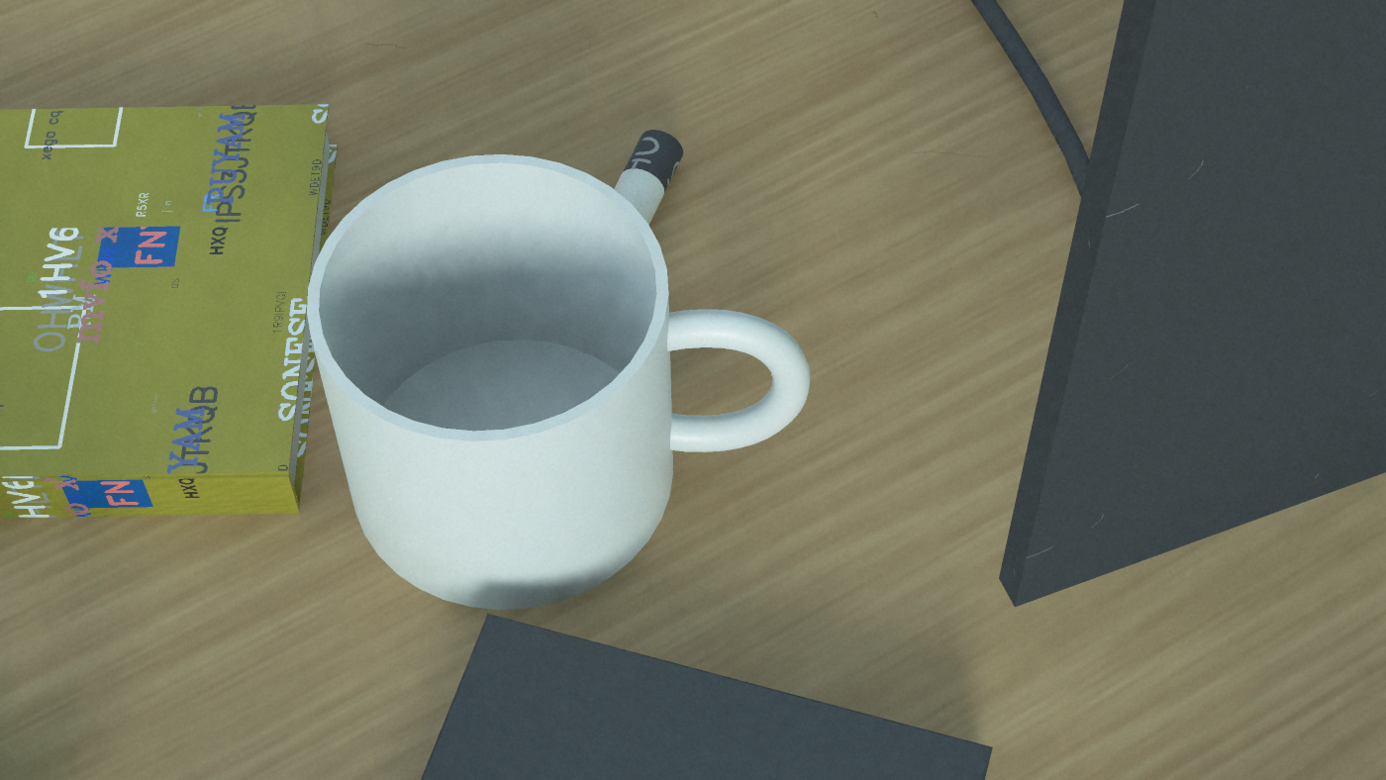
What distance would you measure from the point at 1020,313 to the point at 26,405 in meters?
0.28

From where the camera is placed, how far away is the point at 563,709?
1.774ft

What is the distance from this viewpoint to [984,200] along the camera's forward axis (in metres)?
0.66

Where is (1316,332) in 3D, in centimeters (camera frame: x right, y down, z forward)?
(12.5, -1.2, 43.5)

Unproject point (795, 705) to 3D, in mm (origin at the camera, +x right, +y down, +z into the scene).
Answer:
(26, 79, 541)

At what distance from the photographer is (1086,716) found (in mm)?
563

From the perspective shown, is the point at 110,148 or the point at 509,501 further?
the point at 110,148

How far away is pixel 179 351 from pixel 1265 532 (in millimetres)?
306

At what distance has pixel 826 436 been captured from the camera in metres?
0.61

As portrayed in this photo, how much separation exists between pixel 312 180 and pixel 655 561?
159mm

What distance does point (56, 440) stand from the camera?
0.59m

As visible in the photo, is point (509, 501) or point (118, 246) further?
point (118, 246)

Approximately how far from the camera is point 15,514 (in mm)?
598

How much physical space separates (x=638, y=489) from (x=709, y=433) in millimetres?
30

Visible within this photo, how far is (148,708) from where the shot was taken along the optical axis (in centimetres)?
56.6

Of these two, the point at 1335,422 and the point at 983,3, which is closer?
the point at 1335,422

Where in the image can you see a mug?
(508,345)

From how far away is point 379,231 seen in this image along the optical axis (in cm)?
56.7
